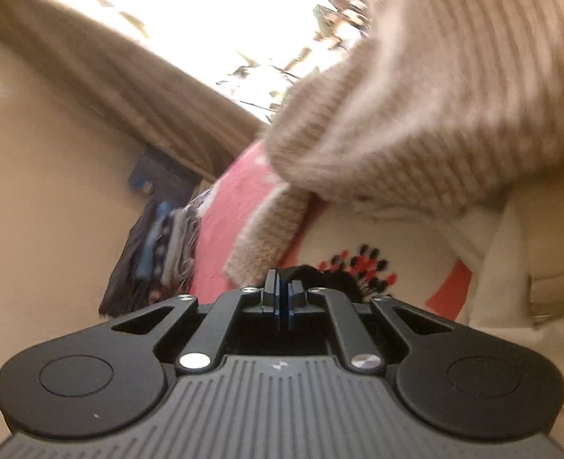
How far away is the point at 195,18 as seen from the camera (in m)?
2.107

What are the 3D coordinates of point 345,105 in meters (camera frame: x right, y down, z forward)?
(0.055, -0.106, 0.230)

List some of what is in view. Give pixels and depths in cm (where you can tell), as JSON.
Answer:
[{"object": "white garment", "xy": [509, 260], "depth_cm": 10.3}, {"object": "beige knit sweater", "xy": [411, 103], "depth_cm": 14.2}, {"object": "black garment", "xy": [310, 273]}, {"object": "curtain", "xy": [119, 83], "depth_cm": 125.1}]

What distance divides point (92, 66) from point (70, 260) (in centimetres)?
103.3

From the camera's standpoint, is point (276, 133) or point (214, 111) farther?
point (214, 111)

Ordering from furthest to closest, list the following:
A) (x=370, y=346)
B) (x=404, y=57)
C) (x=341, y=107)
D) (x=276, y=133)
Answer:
(x=276, y=133) → (x=341, y=107) → (x=404, y=57) → (x=370, y=346)

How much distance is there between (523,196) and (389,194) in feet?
0.302

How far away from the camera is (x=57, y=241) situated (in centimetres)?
103.9

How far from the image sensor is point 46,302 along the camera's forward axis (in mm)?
897

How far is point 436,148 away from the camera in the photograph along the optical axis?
122 mm

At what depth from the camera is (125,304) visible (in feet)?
1.841

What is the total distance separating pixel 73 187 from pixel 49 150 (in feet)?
0.876

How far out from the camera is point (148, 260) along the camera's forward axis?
1.727ft

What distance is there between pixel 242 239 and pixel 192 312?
0.976 ft

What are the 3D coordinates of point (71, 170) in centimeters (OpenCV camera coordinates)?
(-110.4, -29.1, 120.2)

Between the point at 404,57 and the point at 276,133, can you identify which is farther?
the point at 276,133

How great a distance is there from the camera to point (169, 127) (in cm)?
146.1

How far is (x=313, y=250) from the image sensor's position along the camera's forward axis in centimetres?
29.8
